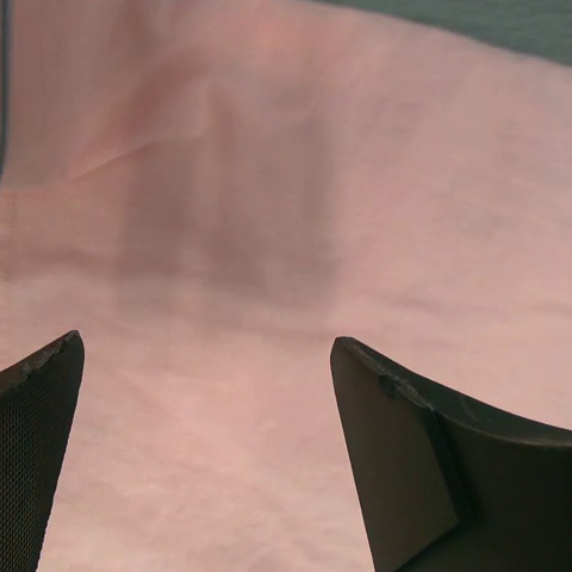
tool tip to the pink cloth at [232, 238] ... 61 mm
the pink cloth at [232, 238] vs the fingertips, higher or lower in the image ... higher
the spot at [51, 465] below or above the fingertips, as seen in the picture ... below
